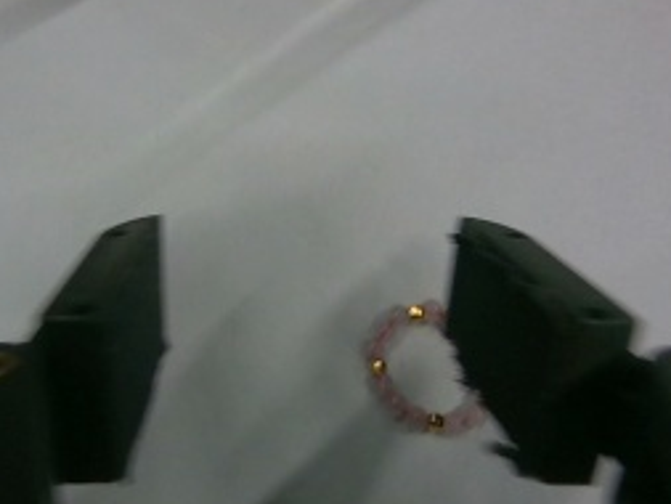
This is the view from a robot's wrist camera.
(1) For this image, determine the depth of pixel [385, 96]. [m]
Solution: 0.152m
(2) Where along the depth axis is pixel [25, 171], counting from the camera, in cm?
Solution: 13.1cm
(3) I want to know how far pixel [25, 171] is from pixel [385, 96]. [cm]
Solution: 9.3cm
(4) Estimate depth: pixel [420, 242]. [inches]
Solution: 5.3in
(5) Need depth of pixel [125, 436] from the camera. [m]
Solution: 0.074m
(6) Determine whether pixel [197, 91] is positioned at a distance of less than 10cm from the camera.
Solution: nope
